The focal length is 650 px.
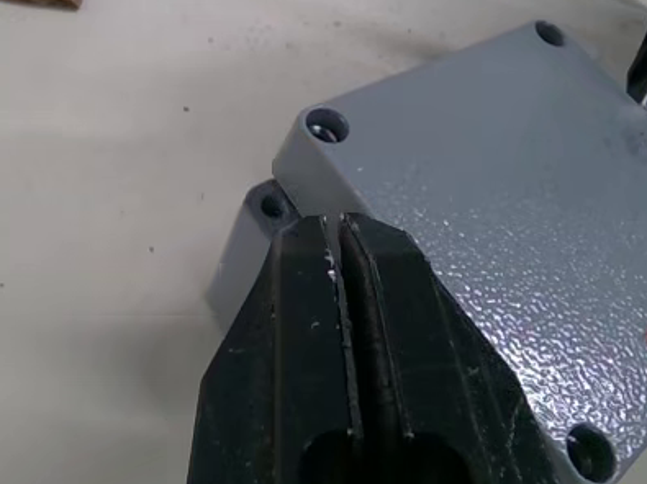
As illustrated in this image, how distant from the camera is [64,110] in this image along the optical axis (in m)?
0.149

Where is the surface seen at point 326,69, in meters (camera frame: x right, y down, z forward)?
(0.001, -0.051, 0.186)

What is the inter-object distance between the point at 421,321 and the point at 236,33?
13.6 cm

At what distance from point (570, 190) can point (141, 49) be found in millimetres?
113

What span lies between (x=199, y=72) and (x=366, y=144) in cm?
7.6

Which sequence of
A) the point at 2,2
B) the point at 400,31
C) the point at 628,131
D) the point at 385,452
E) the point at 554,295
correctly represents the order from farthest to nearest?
the point at 400,31, the point at 2,2, the point at 628,131, the point at 554,295, the point at 385,452

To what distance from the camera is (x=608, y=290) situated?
0.113 meters

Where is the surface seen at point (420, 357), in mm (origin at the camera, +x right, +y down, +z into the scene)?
(9, 11, 66)

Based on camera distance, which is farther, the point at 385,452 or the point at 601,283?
the point at 601,283

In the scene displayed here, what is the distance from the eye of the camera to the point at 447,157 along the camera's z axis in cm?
11.7

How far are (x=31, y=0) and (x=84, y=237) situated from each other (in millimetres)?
75

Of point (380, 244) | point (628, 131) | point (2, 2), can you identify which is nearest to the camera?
point (380, 244)

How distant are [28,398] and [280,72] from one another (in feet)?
0.354

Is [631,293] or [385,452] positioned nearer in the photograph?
[385,452]

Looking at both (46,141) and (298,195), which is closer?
(298,195)

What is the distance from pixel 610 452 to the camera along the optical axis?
9.8 cm

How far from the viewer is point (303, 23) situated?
0.633 ft

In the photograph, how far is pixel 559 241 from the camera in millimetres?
115

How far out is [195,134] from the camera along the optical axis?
0.159 metres

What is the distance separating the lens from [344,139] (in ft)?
0.364

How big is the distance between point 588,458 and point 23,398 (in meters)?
0.095

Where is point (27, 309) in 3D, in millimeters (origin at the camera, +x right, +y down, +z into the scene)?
(-59, 14, 125)

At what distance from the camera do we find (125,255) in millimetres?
138
